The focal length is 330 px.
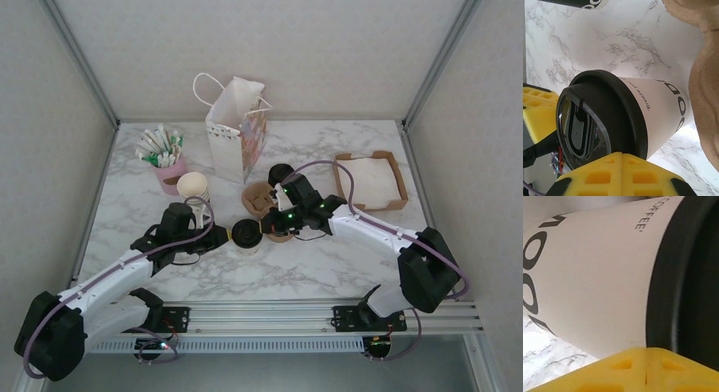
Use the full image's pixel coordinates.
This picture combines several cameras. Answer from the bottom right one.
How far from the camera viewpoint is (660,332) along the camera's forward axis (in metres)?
0.091

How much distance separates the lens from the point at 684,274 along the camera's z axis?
90 millimetres

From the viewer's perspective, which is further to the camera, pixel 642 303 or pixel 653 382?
pixel 642 303

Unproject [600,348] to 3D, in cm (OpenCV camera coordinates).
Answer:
(-0.7, 1.9, 12.0)

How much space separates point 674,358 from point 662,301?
15mm

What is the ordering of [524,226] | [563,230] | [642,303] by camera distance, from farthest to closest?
[524,226]
[563,230]
[642,303]

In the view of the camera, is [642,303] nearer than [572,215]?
Yes

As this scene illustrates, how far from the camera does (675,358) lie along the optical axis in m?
0.084

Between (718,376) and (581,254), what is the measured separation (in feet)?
0.228

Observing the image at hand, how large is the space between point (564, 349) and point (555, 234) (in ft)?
0.278

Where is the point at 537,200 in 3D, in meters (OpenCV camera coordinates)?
(-0.045, -0.050, 0.176)

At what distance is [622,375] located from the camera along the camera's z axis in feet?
0.251

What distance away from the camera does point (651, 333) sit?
93 mm

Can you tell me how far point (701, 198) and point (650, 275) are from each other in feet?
0.091

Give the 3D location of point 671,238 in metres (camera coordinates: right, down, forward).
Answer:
(0.015, -0.016, 0.092)

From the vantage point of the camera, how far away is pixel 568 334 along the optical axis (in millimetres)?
137

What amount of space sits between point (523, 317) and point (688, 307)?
0.375 feet

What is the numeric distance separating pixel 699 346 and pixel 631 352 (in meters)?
0.020

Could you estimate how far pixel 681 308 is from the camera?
93mm

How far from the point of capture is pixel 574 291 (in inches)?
4.84

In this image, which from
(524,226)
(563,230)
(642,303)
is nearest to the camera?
(642,303)

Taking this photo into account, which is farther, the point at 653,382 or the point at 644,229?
the point at 644,229

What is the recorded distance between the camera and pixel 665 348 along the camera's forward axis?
91 mm
